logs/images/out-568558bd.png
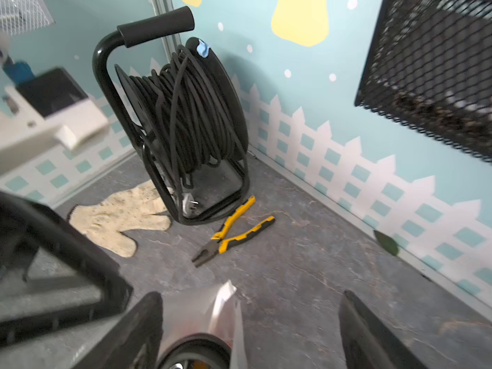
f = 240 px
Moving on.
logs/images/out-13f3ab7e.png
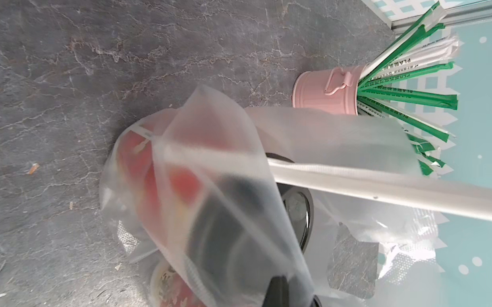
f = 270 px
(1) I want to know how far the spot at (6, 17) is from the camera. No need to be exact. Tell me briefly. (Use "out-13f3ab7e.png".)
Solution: Roughly 22 cm.
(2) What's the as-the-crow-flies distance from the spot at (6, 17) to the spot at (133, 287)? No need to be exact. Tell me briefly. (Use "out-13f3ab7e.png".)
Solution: About 24 cm, straight-line.
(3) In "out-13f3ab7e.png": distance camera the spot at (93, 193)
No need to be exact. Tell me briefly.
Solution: 26 cm or so.
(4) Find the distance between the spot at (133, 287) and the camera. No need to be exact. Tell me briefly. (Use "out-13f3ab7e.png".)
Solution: The spot at (133, 287) sits about 29 cm away.
